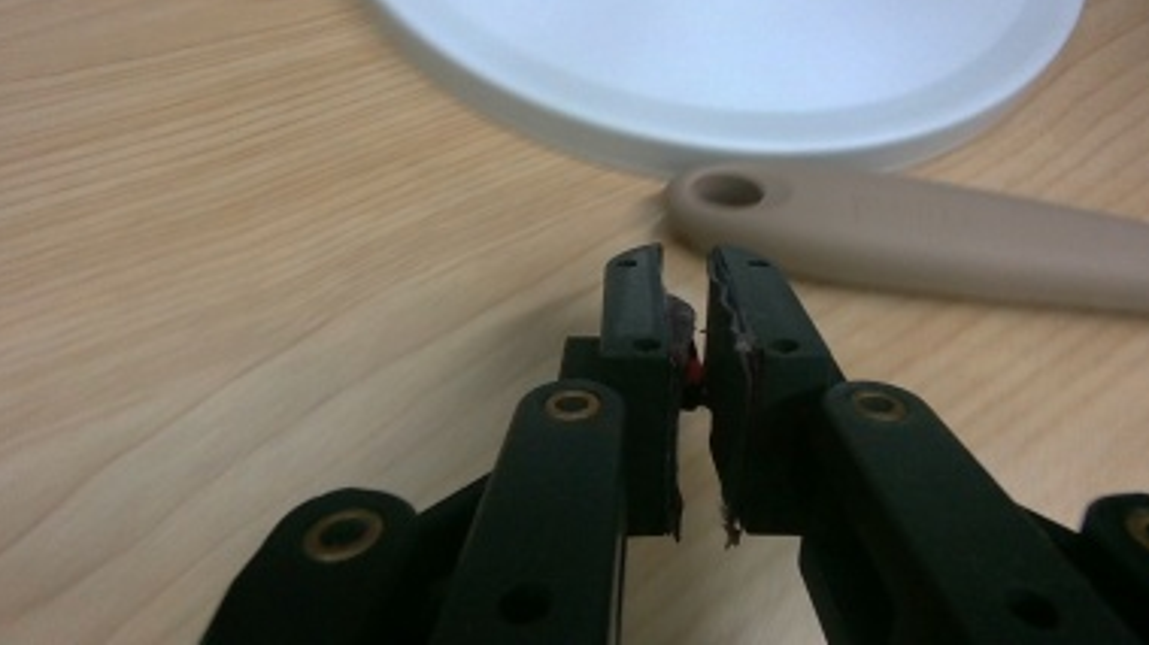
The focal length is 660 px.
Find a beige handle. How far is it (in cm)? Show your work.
Position in the image: (853, 228)
Edges: (962, 294), (974, 192)
Size in the image = sqrt((974 - 962)^2 + (294 - 192)^2) = 103 px
True size ≈ 2.1 cm
Distance from the camera = focal length * true size / size in the image = 660 * 2.1 / 103 = 13.5 cm
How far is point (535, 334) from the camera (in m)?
0.13
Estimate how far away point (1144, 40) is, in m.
0.18
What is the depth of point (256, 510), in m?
0.11
